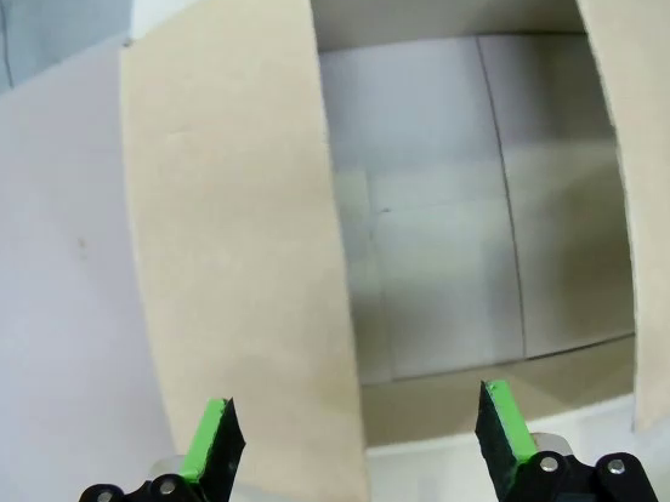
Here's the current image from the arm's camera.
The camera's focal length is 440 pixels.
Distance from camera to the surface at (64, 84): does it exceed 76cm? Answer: no
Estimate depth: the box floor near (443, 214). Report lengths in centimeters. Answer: 30.8cm
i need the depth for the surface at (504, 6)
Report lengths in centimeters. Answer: 24.3cm
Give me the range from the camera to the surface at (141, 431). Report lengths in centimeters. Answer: 33.8cm
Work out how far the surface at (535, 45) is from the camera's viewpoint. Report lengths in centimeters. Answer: 29.4cm
